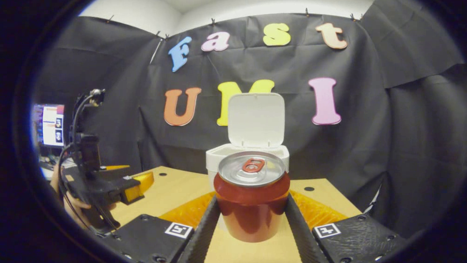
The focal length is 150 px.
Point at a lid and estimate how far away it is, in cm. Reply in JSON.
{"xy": [256, 108], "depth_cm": 50.0}
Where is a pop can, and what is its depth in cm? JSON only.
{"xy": [251, 179], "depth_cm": 10.8}
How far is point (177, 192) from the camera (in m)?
0.595
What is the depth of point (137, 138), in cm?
92.5
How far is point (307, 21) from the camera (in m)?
0.777
